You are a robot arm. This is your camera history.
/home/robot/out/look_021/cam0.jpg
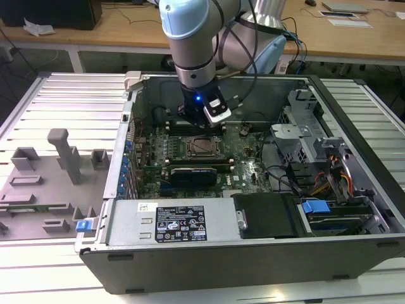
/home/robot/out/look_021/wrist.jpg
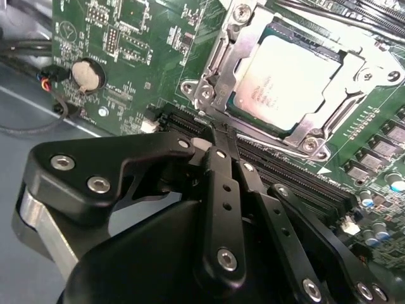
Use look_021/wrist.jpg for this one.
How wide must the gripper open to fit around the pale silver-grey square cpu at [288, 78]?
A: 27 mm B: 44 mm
B: 44 mm

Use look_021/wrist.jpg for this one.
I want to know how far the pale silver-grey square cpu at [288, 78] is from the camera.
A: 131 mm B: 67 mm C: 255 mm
A: 131 mm

